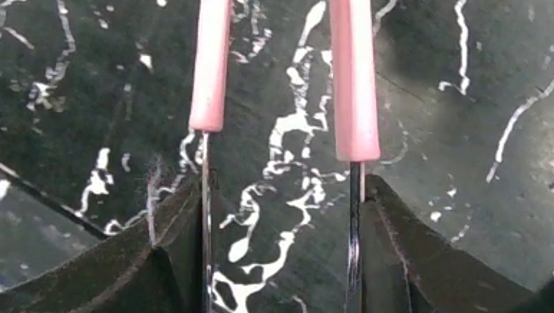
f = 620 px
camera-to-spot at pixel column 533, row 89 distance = 0.235 metres
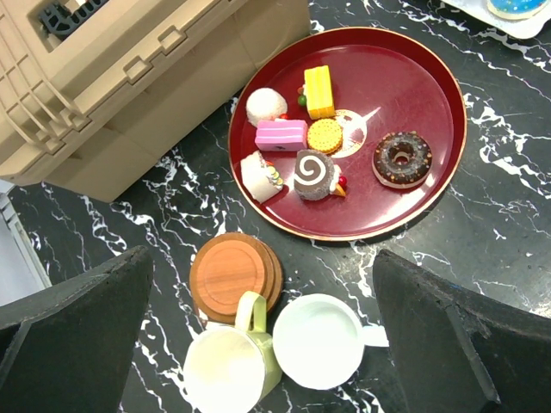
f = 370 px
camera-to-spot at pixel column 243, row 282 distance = 0.440 metres
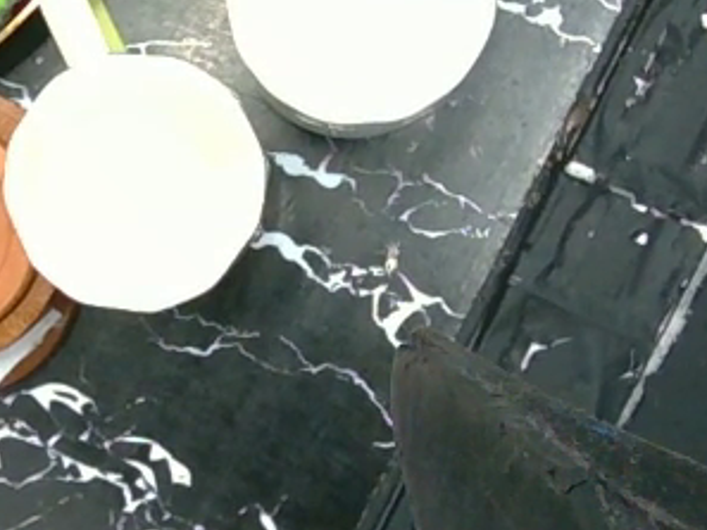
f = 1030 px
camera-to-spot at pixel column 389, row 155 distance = 0.434 metres
